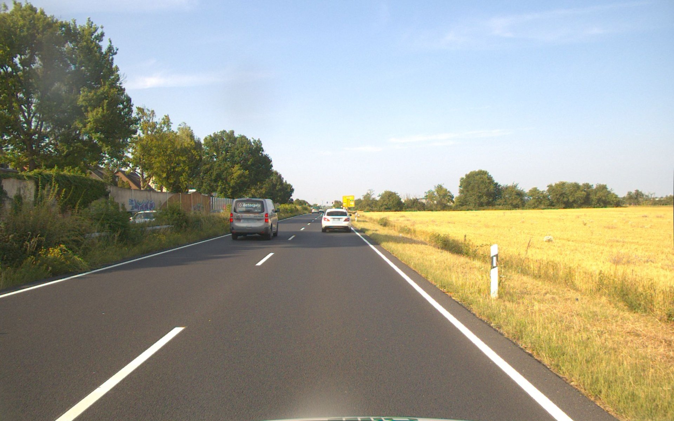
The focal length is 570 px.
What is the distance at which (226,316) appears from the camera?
7879 millimetres

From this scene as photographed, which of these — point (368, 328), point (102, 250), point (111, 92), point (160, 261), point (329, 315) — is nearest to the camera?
point (368, 328)

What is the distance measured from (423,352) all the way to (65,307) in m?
5.61

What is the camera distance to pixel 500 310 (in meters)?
8.28

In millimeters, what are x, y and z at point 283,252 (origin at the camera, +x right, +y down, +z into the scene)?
(-1982, 1448, 18875)

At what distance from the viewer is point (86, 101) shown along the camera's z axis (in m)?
44.6

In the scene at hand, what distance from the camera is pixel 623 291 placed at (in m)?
13.0

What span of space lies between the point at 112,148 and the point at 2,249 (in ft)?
134

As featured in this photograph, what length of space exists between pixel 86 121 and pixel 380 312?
43.2 meters

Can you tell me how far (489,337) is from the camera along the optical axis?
266 inches

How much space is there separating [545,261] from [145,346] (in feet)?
49.5

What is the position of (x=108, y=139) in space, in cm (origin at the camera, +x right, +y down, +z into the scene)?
(-2079, -570, 5042)

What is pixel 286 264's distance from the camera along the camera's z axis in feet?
49.4

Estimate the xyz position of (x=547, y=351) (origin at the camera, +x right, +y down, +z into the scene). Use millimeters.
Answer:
(2146, 1434, 5923)

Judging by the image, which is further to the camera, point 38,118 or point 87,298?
point 38,118

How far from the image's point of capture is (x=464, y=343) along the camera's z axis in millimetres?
6424

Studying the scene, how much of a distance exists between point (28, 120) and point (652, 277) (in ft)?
162

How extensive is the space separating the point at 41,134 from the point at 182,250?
1359 inches

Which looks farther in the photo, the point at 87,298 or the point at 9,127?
the point at 9,127

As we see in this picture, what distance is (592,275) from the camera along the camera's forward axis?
50.2 ft

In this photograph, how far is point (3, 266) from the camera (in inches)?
438

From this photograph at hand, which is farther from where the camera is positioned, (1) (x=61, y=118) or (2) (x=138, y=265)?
(1) (x=61, y=118)

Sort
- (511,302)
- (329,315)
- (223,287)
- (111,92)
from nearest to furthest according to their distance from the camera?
(329,315) < (511,302) < (223,287) < (111,92)
